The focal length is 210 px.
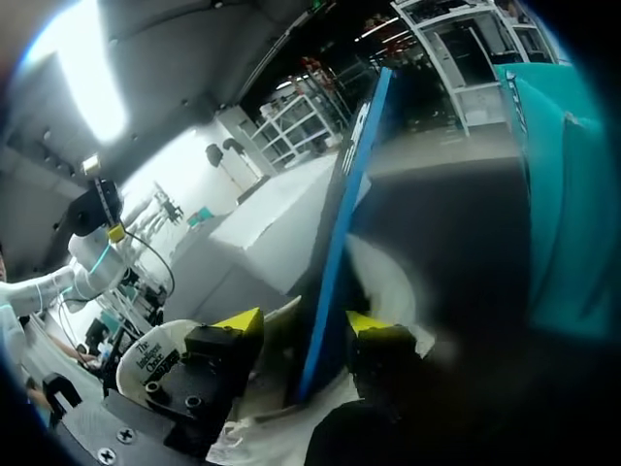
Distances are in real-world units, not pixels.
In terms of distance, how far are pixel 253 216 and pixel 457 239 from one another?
0.356m

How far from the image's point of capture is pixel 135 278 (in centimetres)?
283.4

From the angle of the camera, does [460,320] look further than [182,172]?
No

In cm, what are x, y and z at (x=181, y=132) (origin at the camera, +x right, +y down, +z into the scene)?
(-282.8, -235.2, 370.5)

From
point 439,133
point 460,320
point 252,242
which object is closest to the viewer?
point 460,320

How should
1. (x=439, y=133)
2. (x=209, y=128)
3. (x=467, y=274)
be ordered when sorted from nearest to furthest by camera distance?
(x=467, y=274)
(x=439, y=133)
(x=209, y=128)

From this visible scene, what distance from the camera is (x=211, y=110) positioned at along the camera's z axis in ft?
13.206

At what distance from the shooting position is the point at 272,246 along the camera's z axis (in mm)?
301

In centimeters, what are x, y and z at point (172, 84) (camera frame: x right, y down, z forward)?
(-254.0, -287.2, 252.9)

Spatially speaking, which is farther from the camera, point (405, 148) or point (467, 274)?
point (405, 148)

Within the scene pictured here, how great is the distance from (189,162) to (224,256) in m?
4.270

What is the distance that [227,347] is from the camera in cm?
7.0

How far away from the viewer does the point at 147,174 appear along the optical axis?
11.044ft

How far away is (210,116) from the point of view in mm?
4045

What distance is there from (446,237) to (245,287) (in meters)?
0.386

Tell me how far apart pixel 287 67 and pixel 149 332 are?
5224 millimetres

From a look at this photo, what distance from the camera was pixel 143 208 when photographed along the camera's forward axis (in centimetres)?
120.5

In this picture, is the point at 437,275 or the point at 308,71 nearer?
the point at 437,275

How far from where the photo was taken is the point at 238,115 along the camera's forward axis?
14.569ft

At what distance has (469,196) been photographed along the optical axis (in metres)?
0.218

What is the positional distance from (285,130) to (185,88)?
2.458 metres

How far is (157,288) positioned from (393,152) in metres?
4.482

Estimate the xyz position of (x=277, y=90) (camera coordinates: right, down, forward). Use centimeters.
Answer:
(-68.2, -373.8, 437.2)
